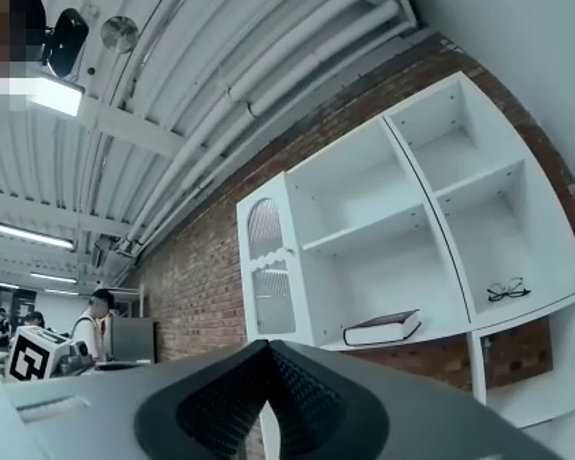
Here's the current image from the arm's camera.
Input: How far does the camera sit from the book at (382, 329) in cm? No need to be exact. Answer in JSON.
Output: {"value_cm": 43}
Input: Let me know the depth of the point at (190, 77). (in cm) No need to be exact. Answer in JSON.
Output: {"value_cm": 120}
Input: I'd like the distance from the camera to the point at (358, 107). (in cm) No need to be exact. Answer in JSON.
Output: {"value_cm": 102}
